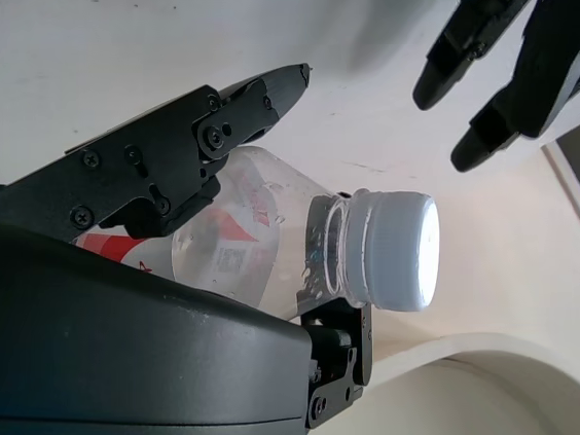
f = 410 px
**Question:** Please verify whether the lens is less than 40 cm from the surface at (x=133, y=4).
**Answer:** Yes.

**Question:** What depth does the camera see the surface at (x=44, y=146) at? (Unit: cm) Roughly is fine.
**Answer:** 25 cm.

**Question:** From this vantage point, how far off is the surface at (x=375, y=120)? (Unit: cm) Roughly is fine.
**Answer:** 39 cm.

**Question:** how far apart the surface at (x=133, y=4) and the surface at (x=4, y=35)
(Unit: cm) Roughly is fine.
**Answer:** 6 cm.

